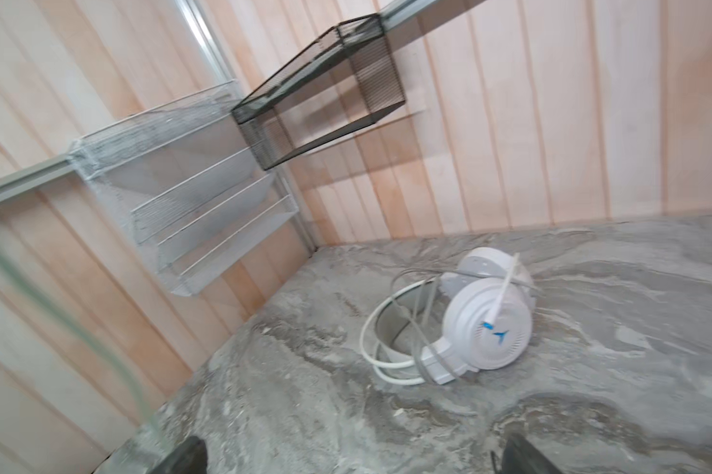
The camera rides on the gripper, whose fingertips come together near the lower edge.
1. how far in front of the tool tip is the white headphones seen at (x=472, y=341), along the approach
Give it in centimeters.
20.3 cm
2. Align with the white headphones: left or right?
right
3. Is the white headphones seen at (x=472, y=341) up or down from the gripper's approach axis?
down
